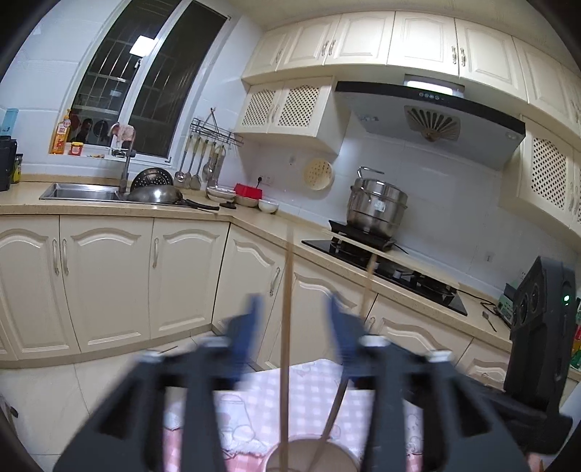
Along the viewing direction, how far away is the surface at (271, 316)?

100cm.

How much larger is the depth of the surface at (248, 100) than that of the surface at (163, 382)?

By about 139cm.

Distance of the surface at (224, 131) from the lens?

I'd say 147cm.

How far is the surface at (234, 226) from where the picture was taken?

Approximately 113cm.

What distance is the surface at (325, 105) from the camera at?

I'd estimate 109cm.

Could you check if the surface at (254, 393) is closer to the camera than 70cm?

Yes.

